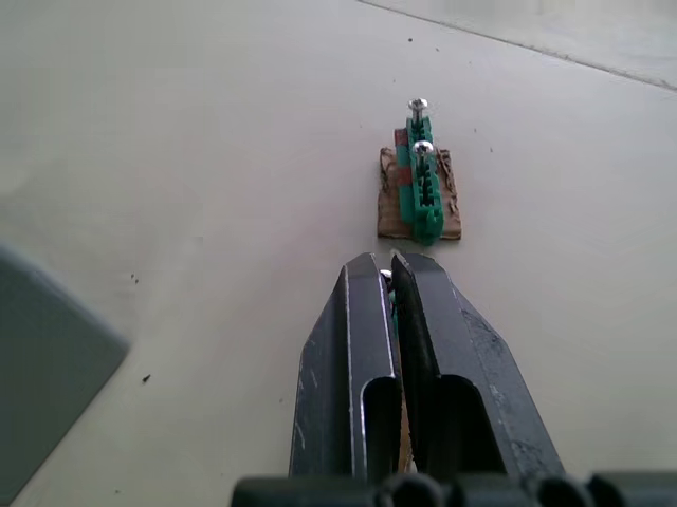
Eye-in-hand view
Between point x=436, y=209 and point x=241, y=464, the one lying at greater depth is point x=436, y=209.
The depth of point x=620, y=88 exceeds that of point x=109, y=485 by 63 mm.
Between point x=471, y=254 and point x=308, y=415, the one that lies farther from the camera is point x=471, y=254.
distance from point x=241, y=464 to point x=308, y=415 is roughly 53 mm
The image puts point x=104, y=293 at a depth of 132 mm.
